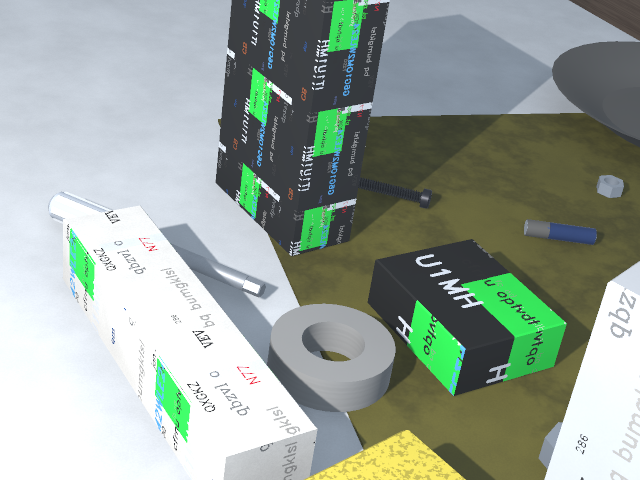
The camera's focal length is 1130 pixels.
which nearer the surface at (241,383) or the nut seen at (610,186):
surface at (241,383)
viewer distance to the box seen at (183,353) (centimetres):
51.2
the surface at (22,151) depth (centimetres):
72.5
